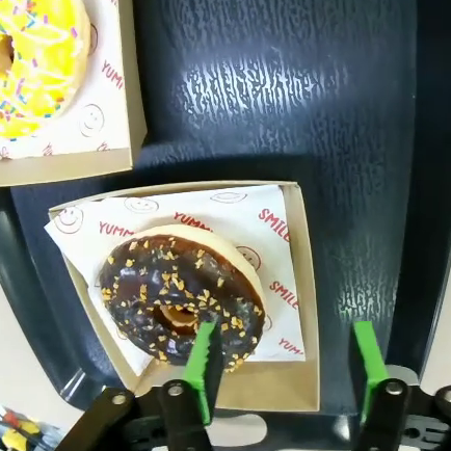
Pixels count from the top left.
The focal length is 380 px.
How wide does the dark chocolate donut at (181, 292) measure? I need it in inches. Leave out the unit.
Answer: 3.2
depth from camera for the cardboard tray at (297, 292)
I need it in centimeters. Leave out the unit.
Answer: 18.8
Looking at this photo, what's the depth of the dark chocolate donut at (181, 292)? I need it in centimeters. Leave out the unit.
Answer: 16.1
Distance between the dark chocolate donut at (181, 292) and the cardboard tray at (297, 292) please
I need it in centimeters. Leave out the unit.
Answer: 5.9
